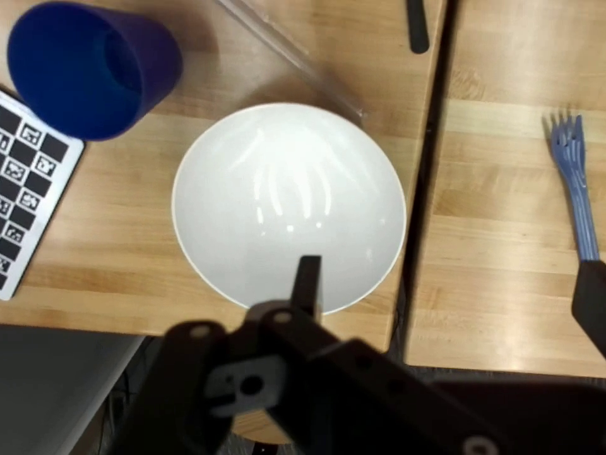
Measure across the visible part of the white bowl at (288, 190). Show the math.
True size ≈ 17.2 cm
Opposite edges: (172, 198), (405, 215)
Size in the image = √((405 - 172)² + (215 - 198)²) = 234 px
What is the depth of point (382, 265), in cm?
37.1
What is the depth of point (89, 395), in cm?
61.2
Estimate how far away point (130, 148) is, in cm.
40.1
